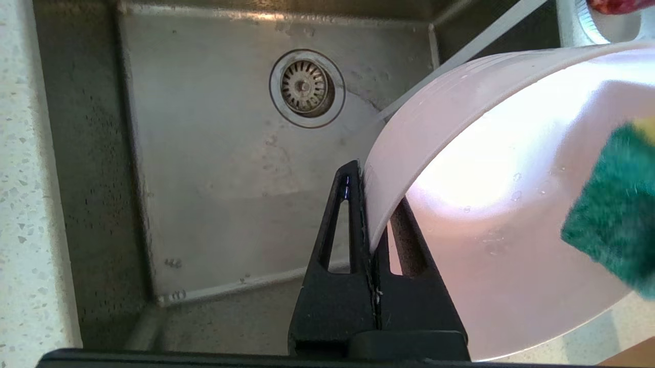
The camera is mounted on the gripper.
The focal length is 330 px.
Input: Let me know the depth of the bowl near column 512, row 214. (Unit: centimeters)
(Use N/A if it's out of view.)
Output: I'd estimate 17.8 centimeters.
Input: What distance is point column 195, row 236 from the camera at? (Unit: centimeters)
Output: Looks like 43.8 centimeters.
